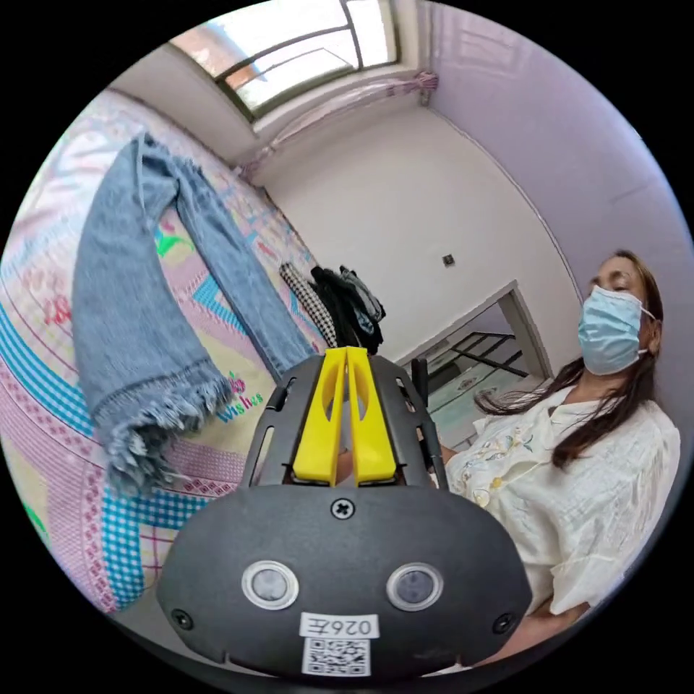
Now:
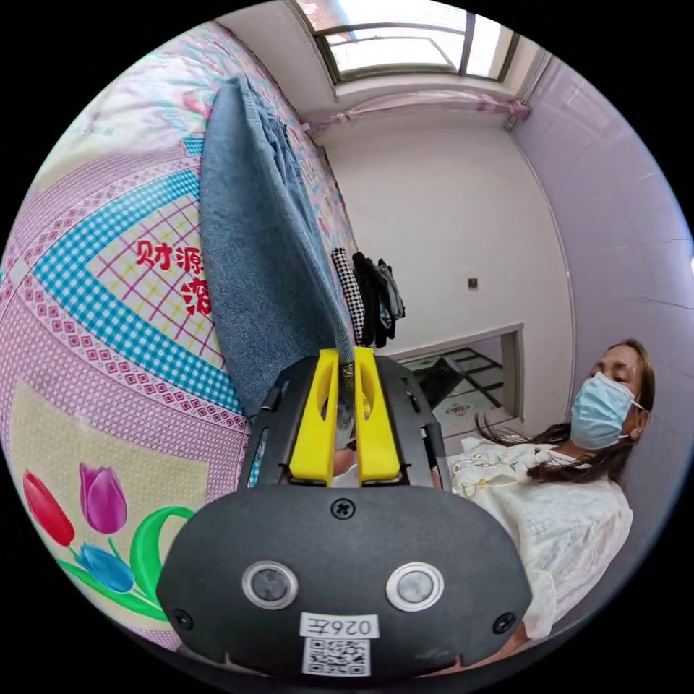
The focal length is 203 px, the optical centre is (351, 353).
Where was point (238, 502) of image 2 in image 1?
on the gripper
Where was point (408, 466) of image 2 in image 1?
on the gripper
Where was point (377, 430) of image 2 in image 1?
moved
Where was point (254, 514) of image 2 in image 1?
on the gripper
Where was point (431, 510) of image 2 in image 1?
on the gripper
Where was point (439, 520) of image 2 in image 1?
on the gripper
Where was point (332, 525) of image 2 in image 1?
on the gripper
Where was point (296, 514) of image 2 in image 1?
on the gripper
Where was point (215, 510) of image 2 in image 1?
on the gripper
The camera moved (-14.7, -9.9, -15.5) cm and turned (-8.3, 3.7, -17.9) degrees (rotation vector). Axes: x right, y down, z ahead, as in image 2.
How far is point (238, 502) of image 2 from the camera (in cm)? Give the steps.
In image 1: it moves with the camera, so can't triangulate
Depth by eye ≈ 4.4 cm
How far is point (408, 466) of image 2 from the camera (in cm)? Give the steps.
In image 1: it moves with the camera, so can't triangulate
Depth by eye ≈ 6.3 cm
